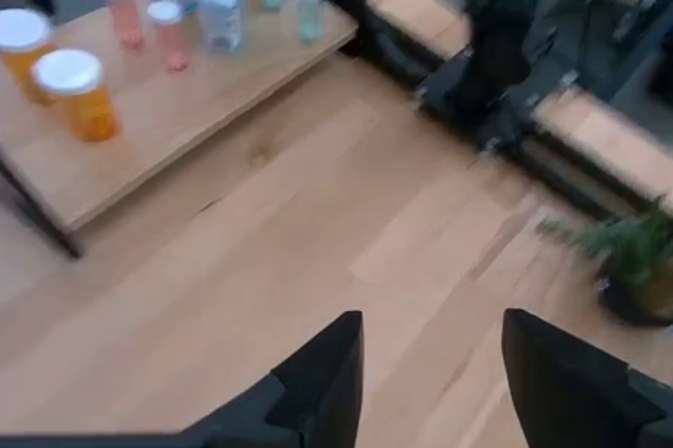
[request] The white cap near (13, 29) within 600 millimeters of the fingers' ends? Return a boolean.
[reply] True
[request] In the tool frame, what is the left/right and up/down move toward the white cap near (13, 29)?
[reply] 311 millimeters left, 93 millimeters up
